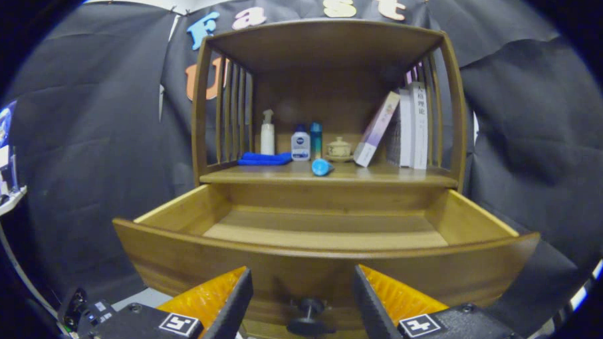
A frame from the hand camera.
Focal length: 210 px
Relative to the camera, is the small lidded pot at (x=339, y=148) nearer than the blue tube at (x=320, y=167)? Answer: no
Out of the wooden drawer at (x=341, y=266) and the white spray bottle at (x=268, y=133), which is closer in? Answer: the wooden drawer
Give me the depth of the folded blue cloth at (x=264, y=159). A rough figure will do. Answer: 601 millimeters
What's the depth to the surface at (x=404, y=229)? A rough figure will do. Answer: 391 millimeters
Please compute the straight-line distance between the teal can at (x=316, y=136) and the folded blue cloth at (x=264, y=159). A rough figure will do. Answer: 193 millimeters
